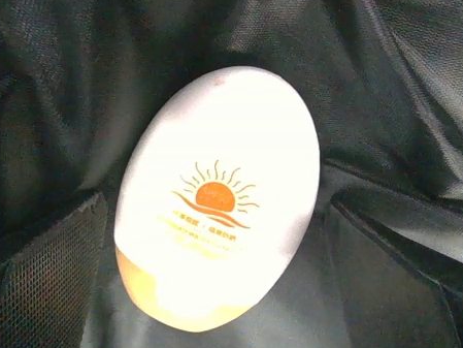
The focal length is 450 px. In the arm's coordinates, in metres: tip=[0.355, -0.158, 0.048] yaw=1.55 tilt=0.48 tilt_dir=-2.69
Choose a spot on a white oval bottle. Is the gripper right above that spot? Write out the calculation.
White oval bottle: pixel (220, 185)
Going straight down, the gripper lands at: (212, 204)
Error right in the picture: about 0.006 m
Error up in the picture: about 0.017 m
Picture right, in the arm's axes = (cos(yaw), sin(yaw)) = (cos(1.55), sin(1.55)) = (0.021, 1.000)
Picture up, in the arm's axes = (-sin(yaw), cos(yaw)) = (-1.000, 0.021)
Move = error right * picture right + error up * picture up = 0.006 * (0.021, 1.000) + 0.017 * (-1.000, 0.021) = (-0.017, 0.006) m
Target = tip + move = (0.355, -0.158) + (-0.017, 0.006) = (0.338, -0.152) m
Distance to move = sqrt((-0.017)^2 + 0.006^2) = 0.018 m
Lined up (within 0.02 m)? 0.018 < 0.02, so yes
